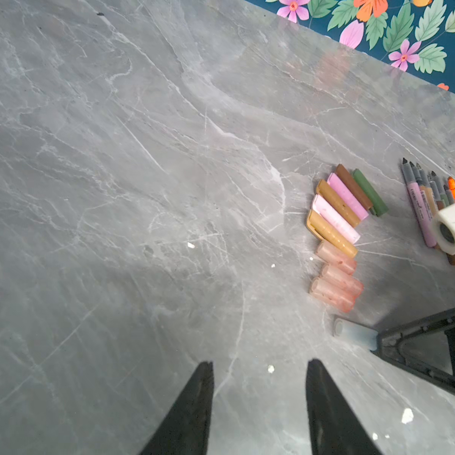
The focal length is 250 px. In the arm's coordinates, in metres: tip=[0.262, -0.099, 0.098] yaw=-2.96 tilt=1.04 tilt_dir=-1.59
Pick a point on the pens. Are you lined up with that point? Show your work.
Pens: pixel (425, 201)
Spot straight below the gripper: (213, 385)
Error right in the picture ≈ 0.244 m
Error up in the picture ≈ 0.186 m
Picture right, in the arm's axes = (cos(yaw), sin(yaw)) = (cos(-2.96), sin(-2.96)) = (-0.984, -0.181)
Picture up, in the arm's axes = (-sin(yaw), cos(yaw)) = (0.181, -0.984)
Move = error right · picture right + error up · picture up = 0.244 · (-0.984, -0.181) + 0.186 · (0.181, -0.984) = (-0.206, -0.227) m
Target = tip + move = (0.262, -0.099) + (-0.206, -0.227) = (0.056, -0.326) m
Distance to move = √((-0.206)² + (-0.227)²) = 0.307 m
Lined up (within 0.02 m)? 0.307 ≥ 0.02, so no
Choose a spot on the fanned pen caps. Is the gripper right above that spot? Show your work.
Fanned pen caps: pixel (336, 232)
Spot straight below the gripper: (213, 385)
Error right in the picture ≈ 0.102 m
Error up in the picture ≈ 0.119 m
Picture right, in the arm's axes = (cos(yaw), sin(yaw)) = (cos(-2.96), sin(-2.96)) = (-0.984, -0.181)
Picture up, in the arm's axes = (-sin(yaw), cos(yaw)) = (0.181, -0.984)
Move = error right · picture right + error up · picture up = 0.102 · (-0.984, -0.181) + 0.119 · (0.181, -0.984) = (-0.079, -0.136) m
Target = tip + move = (0.262, -0.099) + (-0.079, -0.136) = (0.183, -0.235) m
Distance to move = √((-0.079)² + (-0.136)²) = 0.157 m
Lined up (within 0.02 m)? 0.157 ≥ 0.02, so no
